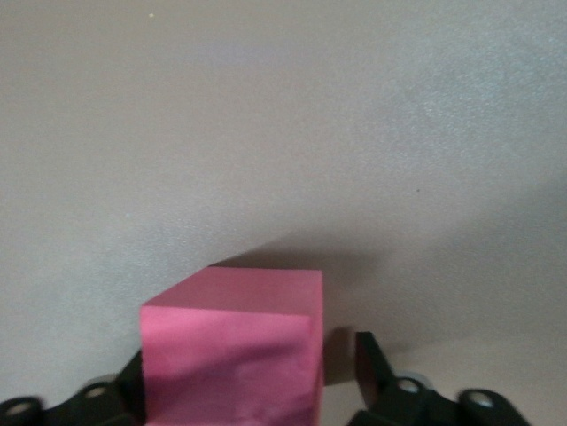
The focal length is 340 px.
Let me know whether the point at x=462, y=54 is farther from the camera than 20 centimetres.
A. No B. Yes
A.
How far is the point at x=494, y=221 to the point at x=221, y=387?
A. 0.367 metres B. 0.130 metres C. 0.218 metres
B.
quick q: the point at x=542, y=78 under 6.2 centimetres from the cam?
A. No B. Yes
A.
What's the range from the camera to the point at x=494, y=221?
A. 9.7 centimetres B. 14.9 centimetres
B.
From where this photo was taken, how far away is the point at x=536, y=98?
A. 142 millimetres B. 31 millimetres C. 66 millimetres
A.
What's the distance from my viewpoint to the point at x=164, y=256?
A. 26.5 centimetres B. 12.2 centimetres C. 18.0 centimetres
C.
